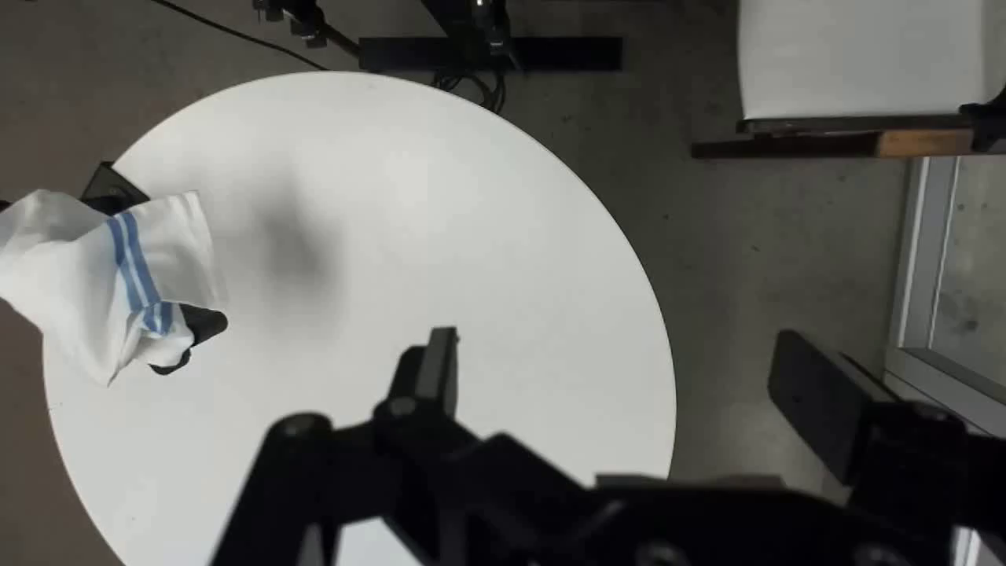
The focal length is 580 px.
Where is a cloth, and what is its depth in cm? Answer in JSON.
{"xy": [79, 284], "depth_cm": 51.9}
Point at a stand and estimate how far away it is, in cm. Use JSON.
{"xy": [205, 322], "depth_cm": 57.5}
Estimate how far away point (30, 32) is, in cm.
158.2
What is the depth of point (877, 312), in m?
1.39
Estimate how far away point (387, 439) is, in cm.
10.9
